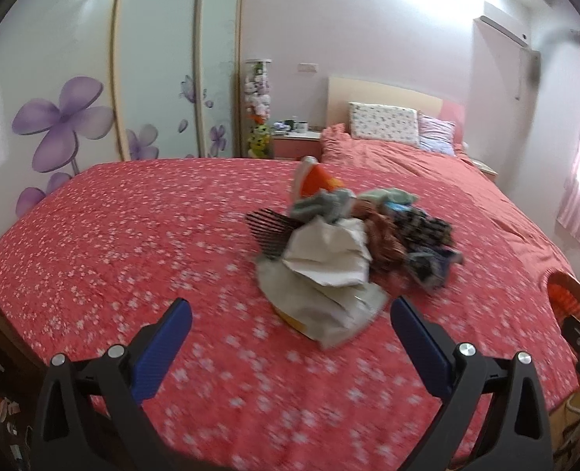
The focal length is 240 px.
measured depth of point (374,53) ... 168 centimetres.
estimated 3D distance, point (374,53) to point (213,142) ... 170 centimetres.
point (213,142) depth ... 172 centimetres.
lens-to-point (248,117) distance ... 207 centimetres.
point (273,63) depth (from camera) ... 185 centimetres.
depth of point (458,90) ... 170 centimetres.
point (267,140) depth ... 212 centimetres.
